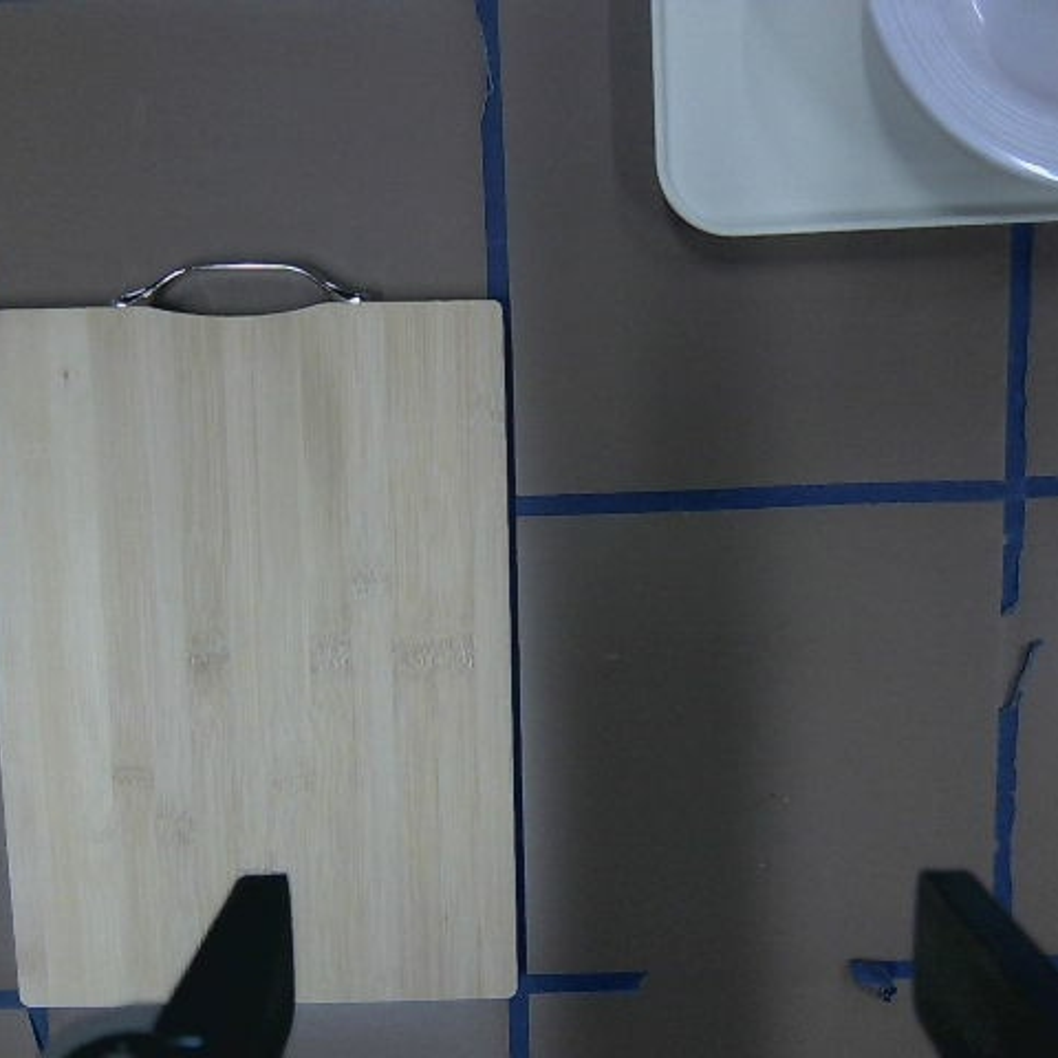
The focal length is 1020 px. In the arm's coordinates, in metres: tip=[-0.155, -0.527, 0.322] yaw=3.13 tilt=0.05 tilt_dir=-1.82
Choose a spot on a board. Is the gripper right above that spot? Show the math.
Board: at (247, 512)
Going straight down, the gripper lands at: (539, 609)
Gap right in the image: about -0.131 m
Gap up in the image: about 0.050 m
Image right, in the arm's axes = (cos(yaw), sin(yaw)) = (cos(3.13), sin(3.13)) = (-1.000, 0.012)
Image up, in the arm's axes = (-sin(yaw), cos(yaw)) = (-0.012, -1.000)
Move = gap right * image right + gap up * image up = -0.131 * (-1.000, 0.012) + 0.050 * (-0.012, -1.000) = (0.130, -0.052) m
New position = tip + move = (-0.155, -0.527) + (0.130, -0.052) = (-0.025, -0.579) m
Distance to move = sqrt(0.130^2 + (-0.052)^2) = 0.140 m
Lined up (within 0.02 m)? 0.140 >= 0.02, so no
